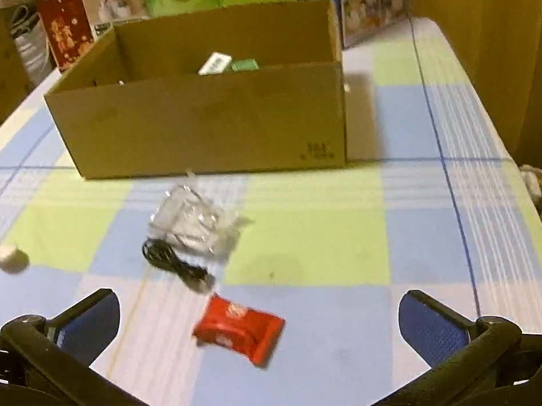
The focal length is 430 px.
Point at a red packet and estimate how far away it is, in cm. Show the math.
Pixel: (238, 328)
Edges: (230, 350), (246, 307)
Size in pixels = √((246 - 230)² + (350 - 307)²) = 46 px
Actual size ≈ 3.6 cm
Distance from the camera = focal length × actual size / size in pixels = 430 × 3.6 / 46 = 33.7 cm
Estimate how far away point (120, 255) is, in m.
0.42
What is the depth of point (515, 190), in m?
0.40
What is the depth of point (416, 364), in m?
0.29
